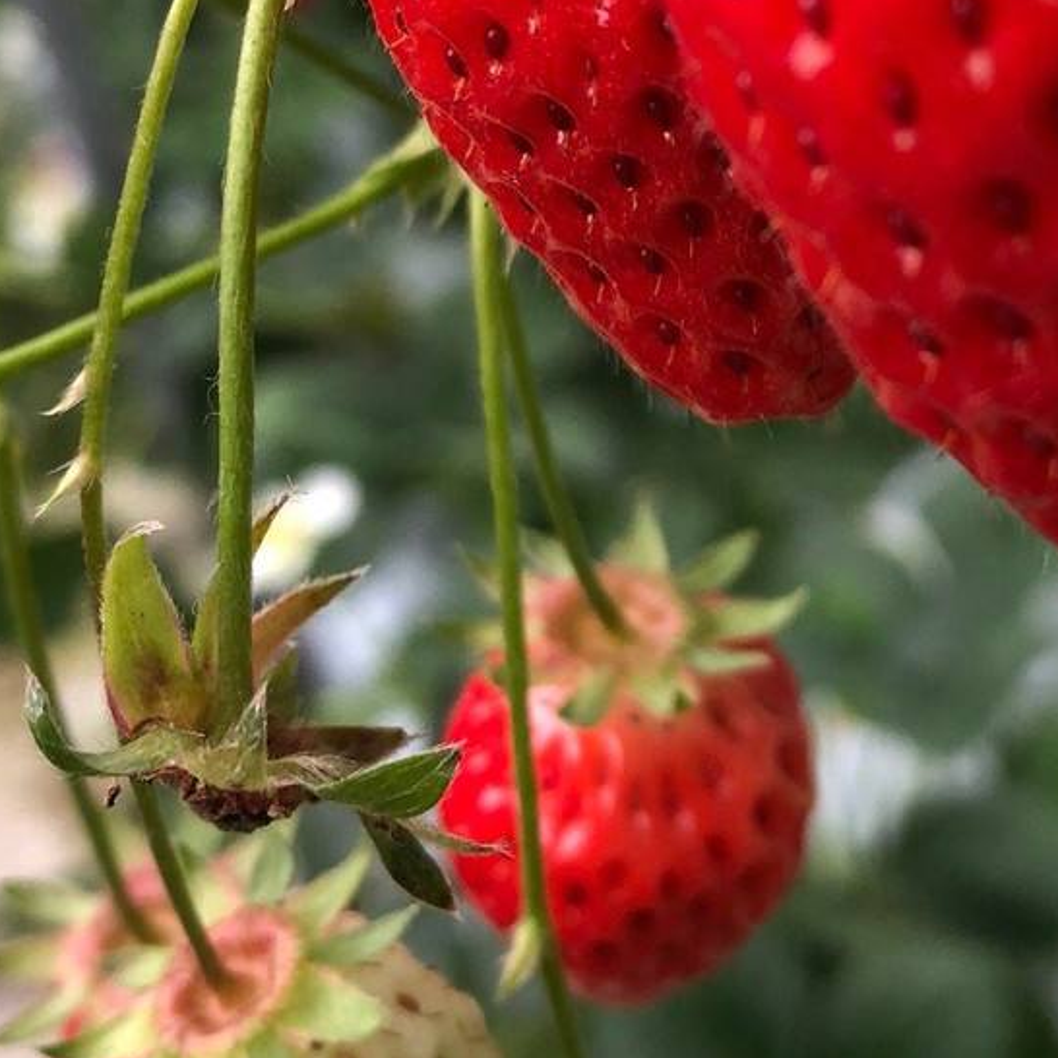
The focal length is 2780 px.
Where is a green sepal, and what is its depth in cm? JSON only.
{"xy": [146, 644], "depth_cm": 15.0}
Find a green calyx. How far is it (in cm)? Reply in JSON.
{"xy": [258, 731], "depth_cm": 14.8}
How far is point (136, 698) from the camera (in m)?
0.15
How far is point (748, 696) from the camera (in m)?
0.21
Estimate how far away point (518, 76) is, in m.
0.15
